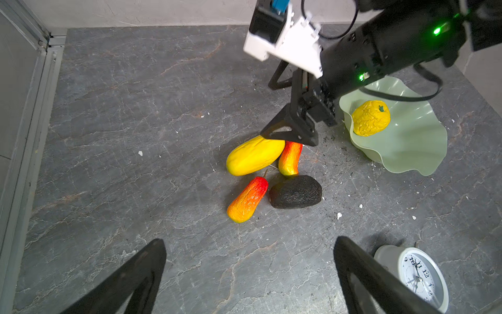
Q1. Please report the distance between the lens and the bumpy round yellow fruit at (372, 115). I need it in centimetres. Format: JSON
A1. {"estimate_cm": 35.5}

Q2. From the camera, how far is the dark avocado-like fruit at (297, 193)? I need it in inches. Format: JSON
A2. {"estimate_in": 11.1}

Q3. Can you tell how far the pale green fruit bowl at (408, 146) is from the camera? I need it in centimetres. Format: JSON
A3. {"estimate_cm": 38.9}

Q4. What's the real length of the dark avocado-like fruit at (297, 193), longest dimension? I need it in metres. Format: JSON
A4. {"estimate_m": 0.087}

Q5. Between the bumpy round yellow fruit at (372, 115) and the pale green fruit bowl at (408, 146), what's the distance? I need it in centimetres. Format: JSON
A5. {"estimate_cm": 12.5}

